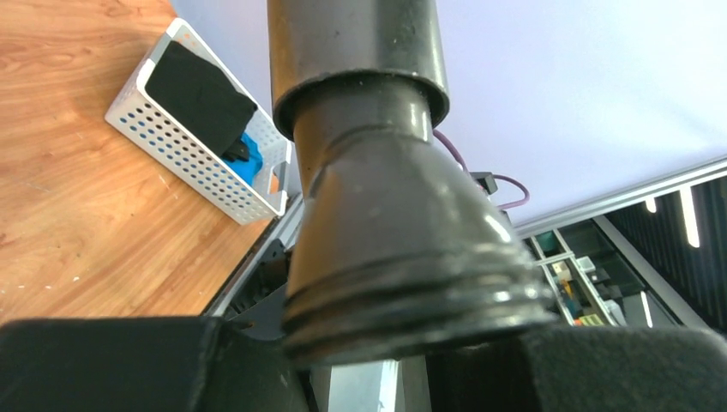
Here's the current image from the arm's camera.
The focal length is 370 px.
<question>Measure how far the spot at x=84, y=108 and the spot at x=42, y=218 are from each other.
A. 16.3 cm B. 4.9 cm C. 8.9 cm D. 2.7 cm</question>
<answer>A</answer>
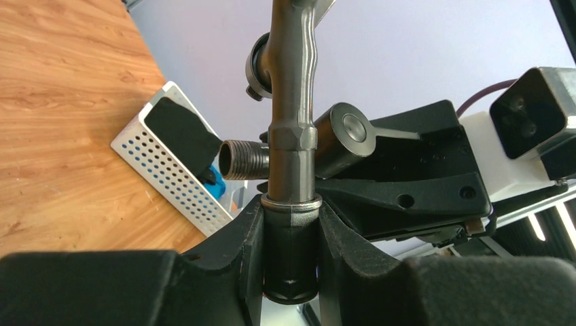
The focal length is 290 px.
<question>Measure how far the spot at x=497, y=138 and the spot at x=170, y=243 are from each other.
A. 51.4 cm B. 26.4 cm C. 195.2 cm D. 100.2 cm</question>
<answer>A</answer>
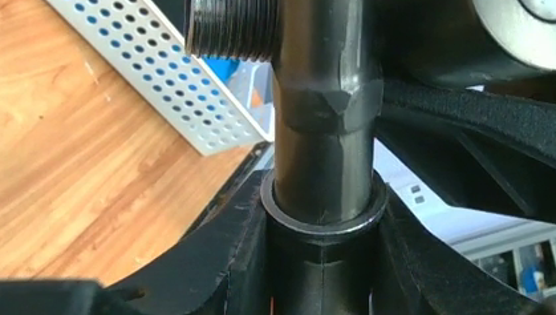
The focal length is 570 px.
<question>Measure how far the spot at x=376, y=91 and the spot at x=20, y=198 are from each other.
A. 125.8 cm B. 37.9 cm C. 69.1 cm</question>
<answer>B</answer>
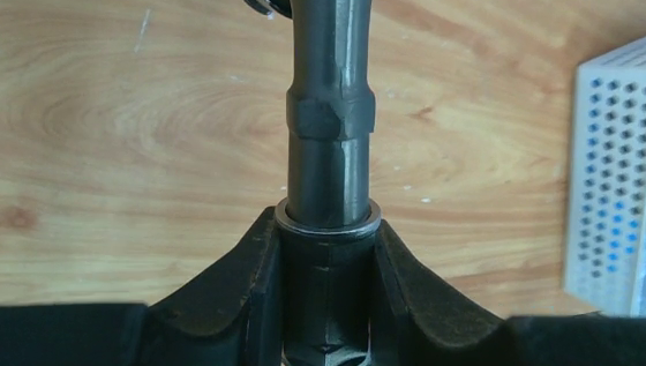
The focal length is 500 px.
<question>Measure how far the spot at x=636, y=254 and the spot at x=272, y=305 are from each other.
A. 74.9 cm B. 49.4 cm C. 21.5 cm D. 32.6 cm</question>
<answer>B</answer>
